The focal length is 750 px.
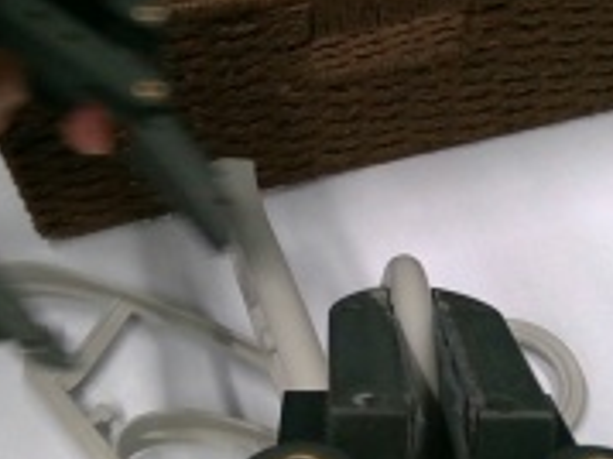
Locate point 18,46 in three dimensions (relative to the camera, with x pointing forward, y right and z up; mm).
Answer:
(204, -76, 48)

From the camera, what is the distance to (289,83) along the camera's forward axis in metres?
0.368

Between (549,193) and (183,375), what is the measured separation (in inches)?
8.74

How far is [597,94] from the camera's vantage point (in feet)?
1.444

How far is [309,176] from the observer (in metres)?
0.414

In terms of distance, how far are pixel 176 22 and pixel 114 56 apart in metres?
0.129

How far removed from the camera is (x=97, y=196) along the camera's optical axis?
0.381m

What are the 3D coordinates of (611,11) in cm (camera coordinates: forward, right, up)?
(39.7, 16.1, 11.4)

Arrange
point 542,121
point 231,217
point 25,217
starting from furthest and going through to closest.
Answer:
point 542,121, point 25,217, point 231,217

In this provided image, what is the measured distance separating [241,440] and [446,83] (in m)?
0.212

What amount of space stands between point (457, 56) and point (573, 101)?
0.308ft

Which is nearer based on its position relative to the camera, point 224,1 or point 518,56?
point 224,1

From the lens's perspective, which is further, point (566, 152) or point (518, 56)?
point (566, 152)

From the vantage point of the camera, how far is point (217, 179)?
0.688ft

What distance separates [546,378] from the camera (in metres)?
0.337

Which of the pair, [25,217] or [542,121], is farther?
[542,121]

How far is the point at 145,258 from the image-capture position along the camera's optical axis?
15.33 inches

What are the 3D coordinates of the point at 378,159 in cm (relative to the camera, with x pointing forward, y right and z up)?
(42.1, 4.1, 3.9)

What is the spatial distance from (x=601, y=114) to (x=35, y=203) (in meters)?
0.328

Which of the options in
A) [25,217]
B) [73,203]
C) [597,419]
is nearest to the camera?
[597,419]

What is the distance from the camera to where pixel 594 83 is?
432 millimetres

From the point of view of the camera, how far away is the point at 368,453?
75 millimetres

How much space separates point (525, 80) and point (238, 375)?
0.225m
